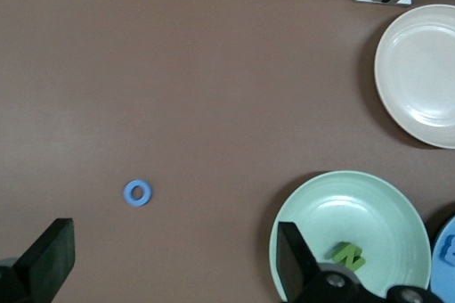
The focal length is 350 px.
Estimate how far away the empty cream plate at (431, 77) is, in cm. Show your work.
Real span: about 19.5 cm
Edge pixels: (426, 5), (426, 143)
Apparent span = 143 - 5 = 138 px
Distance from the camera = focal length * real span / apparent span = 350 * 19.5 / 138 = 49.5 cm
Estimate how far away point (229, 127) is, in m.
0.460
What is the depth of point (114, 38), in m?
0.475
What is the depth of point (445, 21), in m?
0.489
